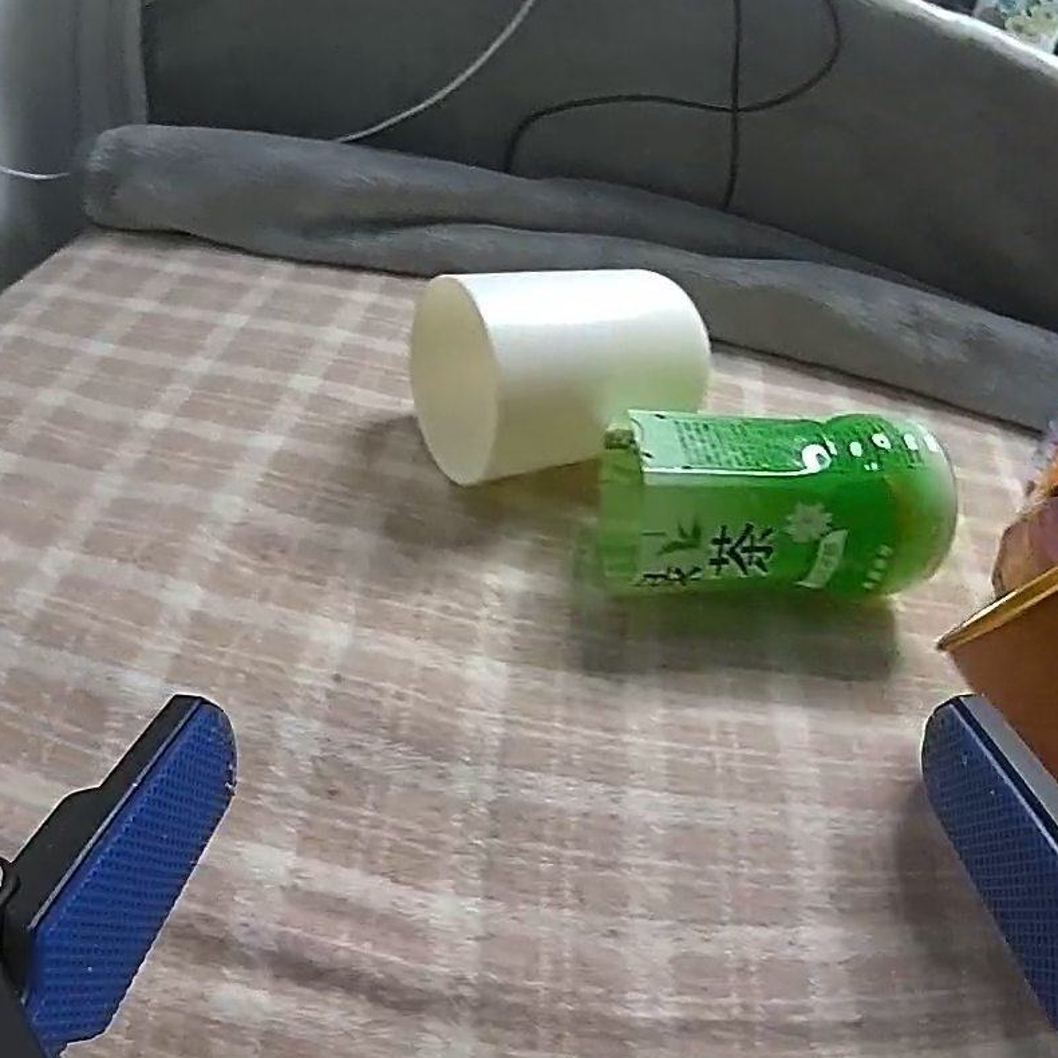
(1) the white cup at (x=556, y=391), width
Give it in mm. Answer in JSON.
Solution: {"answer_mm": 65}
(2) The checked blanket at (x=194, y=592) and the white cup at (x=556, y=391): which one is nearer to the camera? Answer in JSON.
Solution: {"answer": "checked blanket"}
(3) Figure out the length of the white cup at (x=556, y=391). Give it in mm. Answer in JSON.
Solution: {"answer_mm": 108}
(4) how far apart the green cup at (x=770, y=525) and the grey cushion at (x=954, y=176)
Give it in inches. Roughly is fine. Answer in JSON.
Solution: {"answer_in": 10}
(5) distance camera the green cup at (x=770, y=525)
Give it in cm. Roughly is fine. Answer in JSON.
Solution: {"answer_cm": 24}
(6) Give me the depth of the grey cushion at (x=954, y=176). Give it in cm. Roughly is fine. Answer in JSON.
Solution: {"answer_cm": 39}
